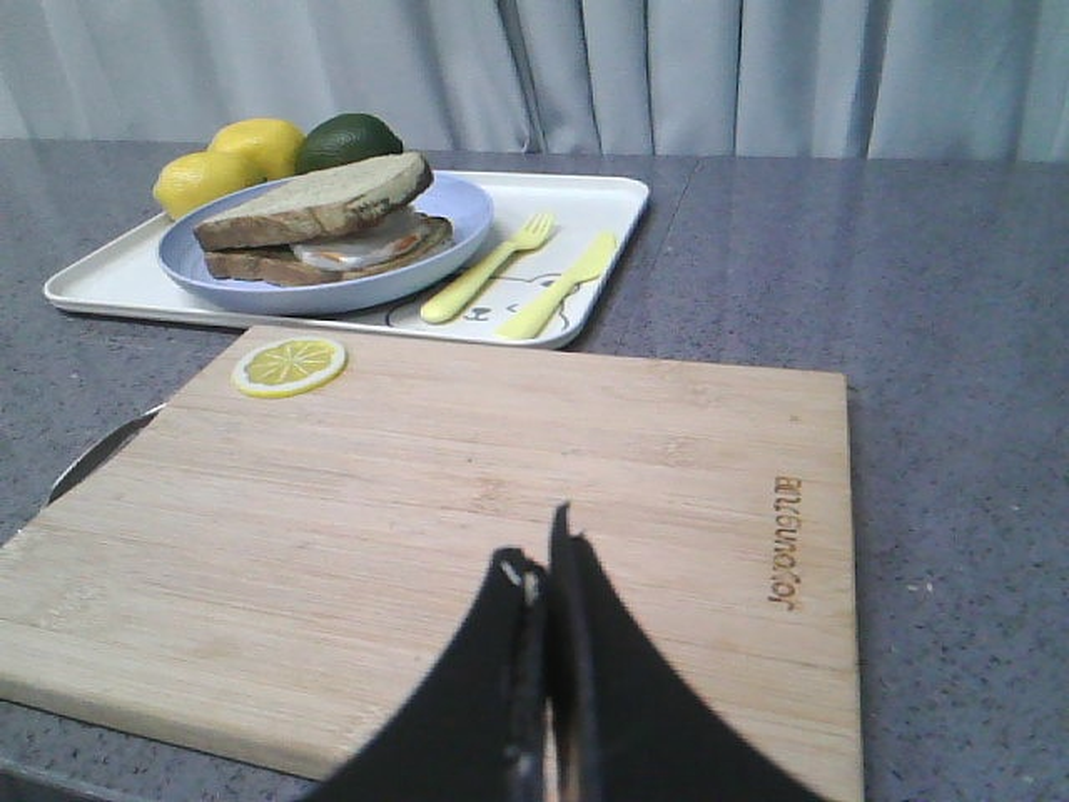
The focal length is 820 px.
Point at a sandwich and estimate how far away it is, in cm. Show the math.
Pixel: (339, 224)
Opposite edges: (206, 255), (411, 207)
Apparent size = sqrt((411 - 206)^2 + (255 - 207)^2) = 211 px
True size ≈ 13.7 cm
Distance from the camera = focal length * true size / apparent size = 820 * 13.7 / 211 = 53.2 cm
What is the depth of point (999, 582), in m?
0.31
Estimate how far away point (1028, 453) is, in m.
0.37
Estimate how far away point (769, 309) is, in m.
0.49
